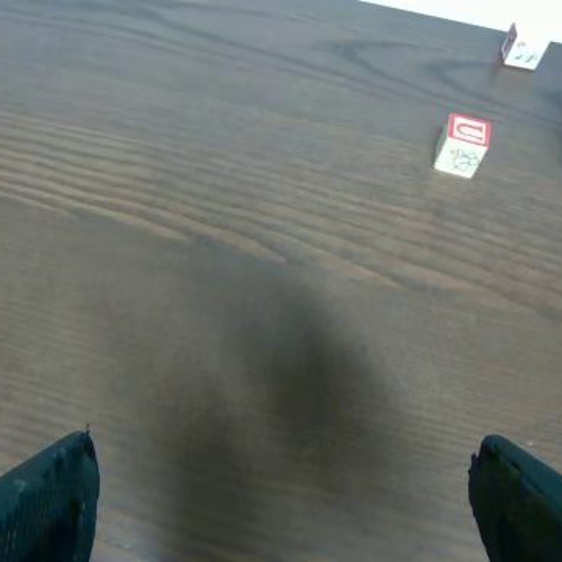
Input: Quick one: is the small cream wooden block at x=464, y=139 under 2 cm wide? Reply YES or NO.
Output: NO
